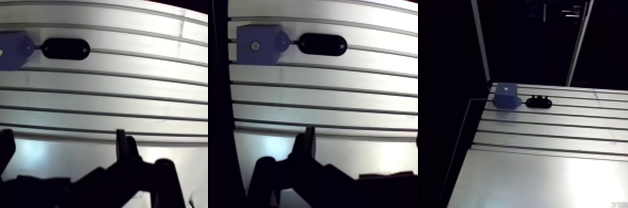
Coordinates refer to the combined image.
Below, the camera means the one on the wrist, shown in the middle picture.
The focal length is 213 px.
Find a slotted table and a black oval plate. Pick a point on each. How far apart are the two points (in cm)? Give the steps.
Slotted table: pixel (373, 94), depth ≈ 49.9 cm
Black oval plate: pixel (320, 43), depth ≈ 42.9 cm
Offset across the image ≈ 16.0 cm
Depth offset = 49.9 − 42.9 = 7.0 cm
Distance = √(offset across the image² + depth offset²) = √(16.0² + 7.0²) = 17.5 cm
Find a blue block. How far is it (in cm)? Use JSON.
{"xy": [258, 46], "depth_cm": 36.8}
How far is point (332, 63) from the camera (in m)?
0.46
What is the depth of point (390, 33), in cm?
43.8
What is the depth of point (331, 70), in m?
0.47
